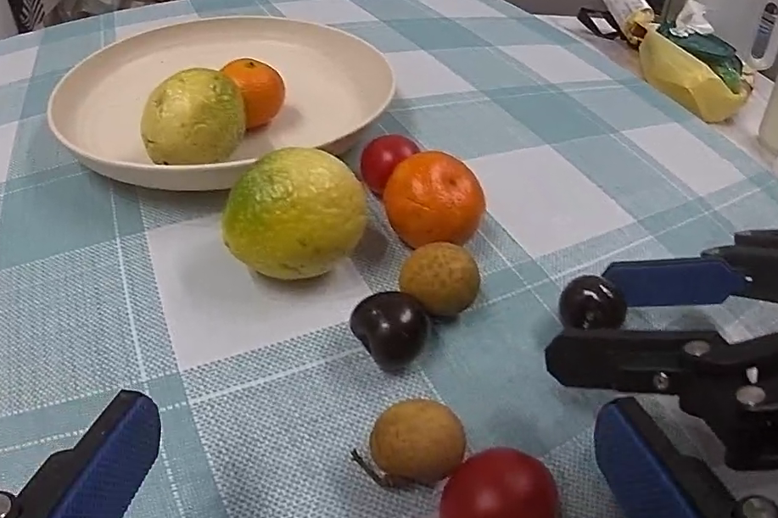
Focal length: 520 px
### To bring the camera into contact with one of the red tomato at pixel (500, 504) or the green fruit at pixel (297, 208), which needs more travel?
the green fruit

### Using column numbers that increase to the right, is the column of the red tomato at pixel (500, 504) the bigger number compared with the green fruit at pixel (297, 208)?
yes

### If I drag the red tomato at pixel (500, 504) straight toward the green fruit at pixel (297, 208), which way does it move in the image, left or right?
left

